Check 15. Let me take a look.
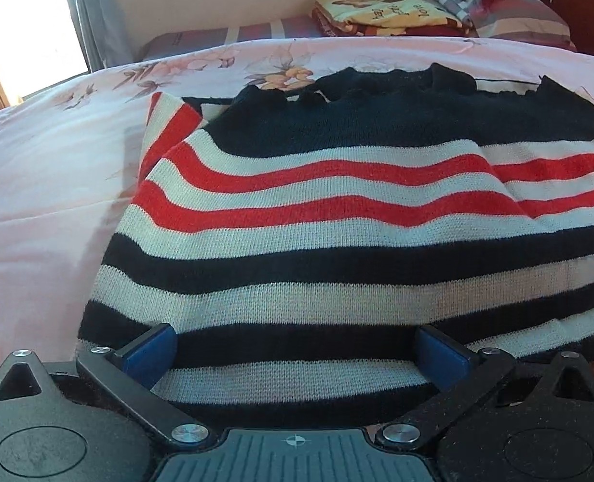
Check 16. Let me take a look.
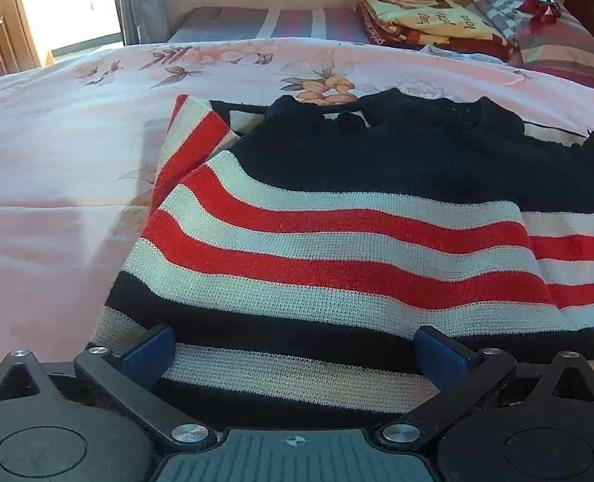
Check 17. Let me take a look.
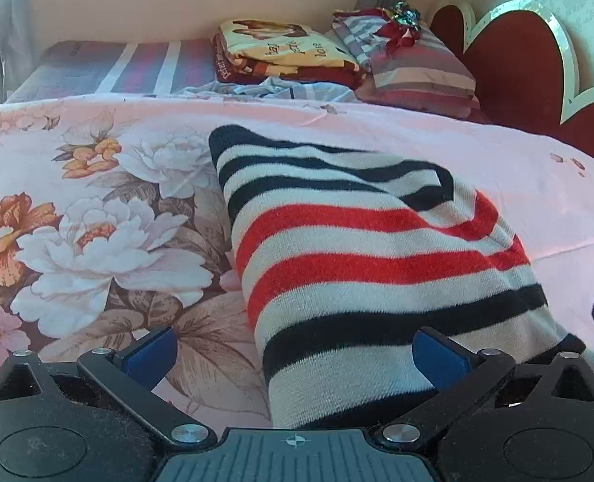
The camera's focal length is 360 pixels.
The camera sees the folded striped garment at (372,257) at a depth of 192 mm.
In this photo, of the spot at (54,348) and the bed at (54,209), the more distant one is the bed at (54,209).
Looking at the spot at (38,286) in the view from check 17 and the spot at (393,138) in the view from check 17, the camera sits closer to the spot at (38,286) in the view from check 17.
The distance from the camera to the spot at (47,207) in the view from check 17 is 236 mm.
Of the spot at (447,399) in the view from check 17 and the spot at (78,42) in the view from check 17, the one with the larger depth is the spot at (78,42) in the view from check 17.
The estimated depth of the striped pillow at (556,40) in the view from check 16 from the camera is 883 mm.
